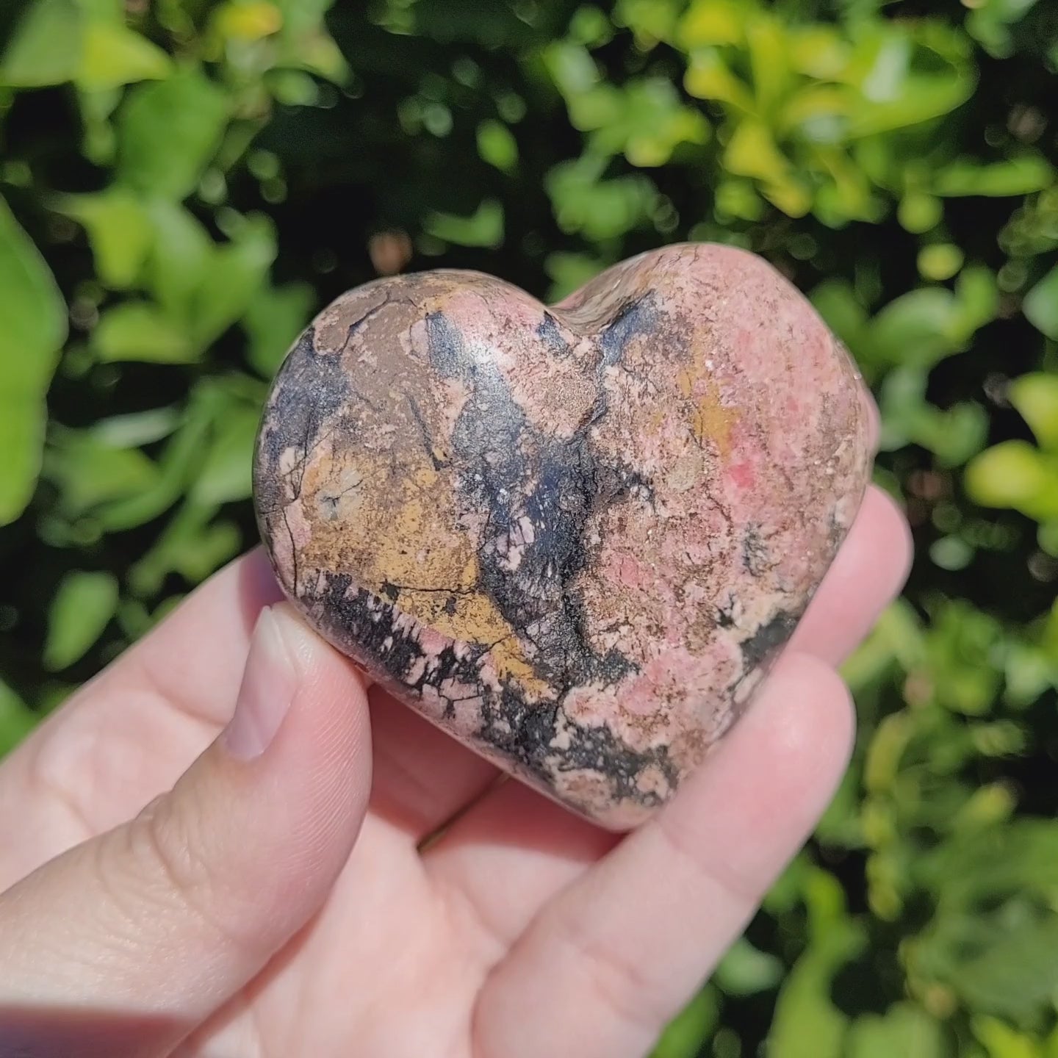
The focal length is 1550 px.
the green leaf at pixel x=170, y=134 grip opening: 23 mm
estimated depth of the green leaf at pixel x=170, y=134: 347 mm
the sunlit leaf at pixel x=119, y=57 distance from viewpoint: 326 mm
